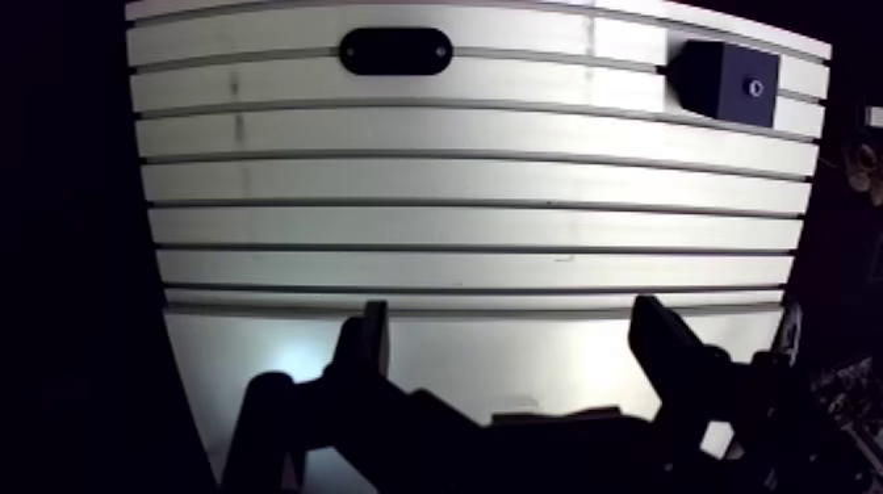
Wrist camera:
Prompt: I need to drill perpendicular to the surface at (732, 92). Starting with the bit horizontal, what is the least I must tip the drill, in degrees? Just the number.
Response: 88

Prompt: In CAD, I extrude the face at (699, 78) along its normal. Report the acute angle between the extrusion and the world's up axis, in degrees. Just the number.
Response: 85

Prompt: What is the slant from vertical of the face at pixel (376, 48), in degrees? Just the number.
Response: 88

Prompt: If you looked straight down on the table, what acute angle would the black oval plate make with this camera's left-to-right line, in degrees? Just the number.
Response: 2

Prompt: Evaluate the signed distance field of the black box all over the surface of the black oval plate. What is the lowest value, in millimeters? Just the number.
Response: 221

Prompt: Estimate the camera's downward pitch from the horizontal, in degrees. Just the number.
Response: 68

